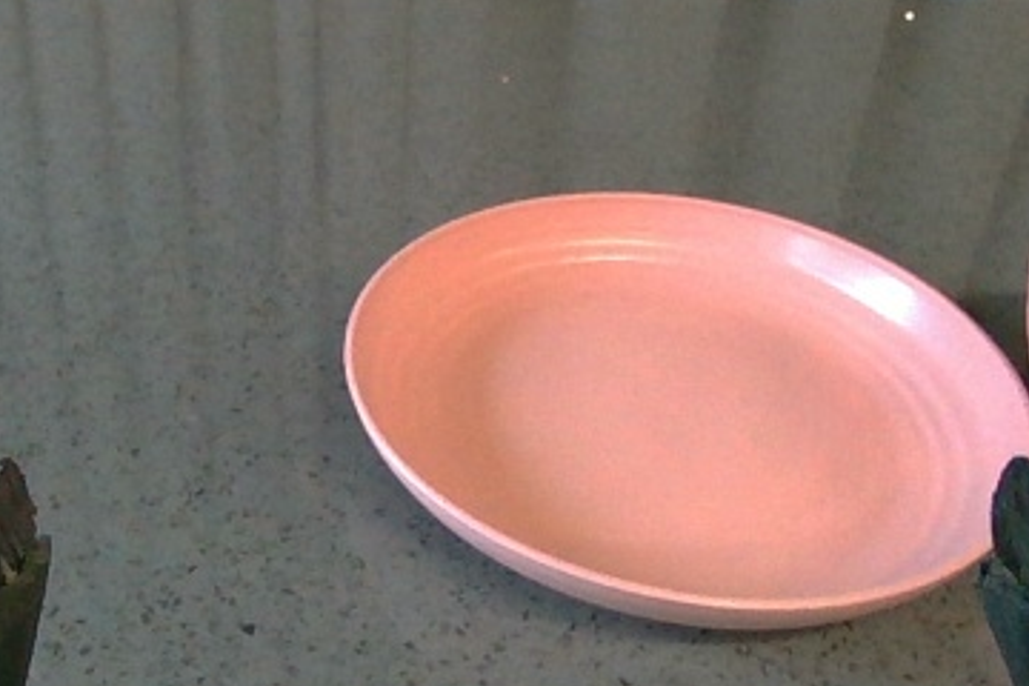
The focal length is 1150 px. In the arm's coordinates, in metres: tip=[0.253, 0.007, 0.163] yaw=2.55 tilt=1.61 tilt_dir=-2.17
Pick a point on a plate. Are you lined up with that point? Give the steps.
Plate: at (690, 410)
Where the gripper would land if it went straight down: below the image
Error right in the image ≈ 0.088 m
Error up in the image ≈ 0.204 m
Image right, in the arm's axes = (cos(yaw), sin(yaw)) = (cos(2.55), sin(2.55)) = (-0.830, 0.558)
Image up, in the arm's axes = (-sin(yaw), cos(yaw)) = (-0.558, -0.830)
Move = error right × image right + error up × image up = 0.088 × (-0.830, 0.558) + 0.204 × (-0.558, -0.830) = (-0.187, -0.120) m
Goal = tip + move = (0.253, 0.007) + (-0.187, -0.120) = (0.066, -0.113) m
Distance to move = √((-0.187)² + (-0.120)²) = 0.222 m
Lined up (within 0.02 m)? 0.222 ≥ 0.02, so no
